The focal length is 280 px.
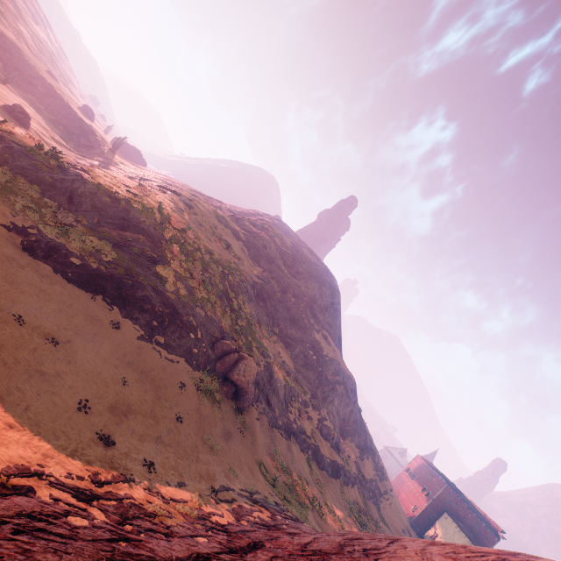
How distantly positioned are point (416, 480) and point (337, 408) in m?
40.5

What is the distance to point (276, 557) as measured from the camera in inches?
331

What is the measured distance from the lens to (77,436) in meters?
9.48

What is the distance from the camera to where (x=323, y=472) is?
97.6 ft

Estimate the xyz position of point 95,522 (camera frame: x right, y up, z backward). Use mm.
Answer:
(-4206, -5525, -6395)

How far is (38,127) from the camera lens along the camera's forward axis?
39.0 m

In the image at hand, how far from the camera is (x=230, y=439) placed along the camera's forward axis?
18703 millimetres

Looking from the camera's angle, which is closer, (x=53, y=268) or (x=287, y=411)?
(x=53, y=268)

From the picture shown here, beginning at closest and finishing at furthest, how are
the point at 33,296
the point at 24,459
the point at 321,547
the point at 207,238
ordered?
the point at 24,459 < the point at 321,547 < the point at 33,296 < the point at 207,238

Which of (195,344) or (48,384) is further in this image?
(195,344)

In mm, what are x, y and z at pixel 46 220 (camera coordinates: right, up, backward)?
(-13611, 3499, -16344)

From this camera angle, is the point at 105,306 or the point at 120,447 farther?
the point at 105,306

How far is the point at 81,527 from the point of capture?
5.94 m

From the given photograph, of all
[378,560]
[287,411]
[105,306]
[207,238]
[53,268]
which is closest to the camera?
[378,560]

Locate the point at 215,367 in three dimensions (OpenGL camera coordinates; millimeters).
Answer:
(-5100, -6811, -21906)

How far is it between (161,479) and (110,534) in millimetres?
4608

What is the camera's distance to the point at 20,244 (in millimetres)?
14469

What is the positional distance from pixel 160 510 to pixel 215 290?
20.0 m

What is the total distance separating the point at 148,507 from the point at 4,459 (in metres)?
3.98

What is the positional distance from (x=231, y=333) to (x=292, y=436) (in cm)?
1218

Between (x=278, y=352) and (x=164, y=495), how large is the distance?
26.7 meters

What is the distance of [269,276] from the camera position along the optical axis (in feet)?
150

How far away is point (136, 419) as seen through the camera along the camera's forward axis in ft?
41.2
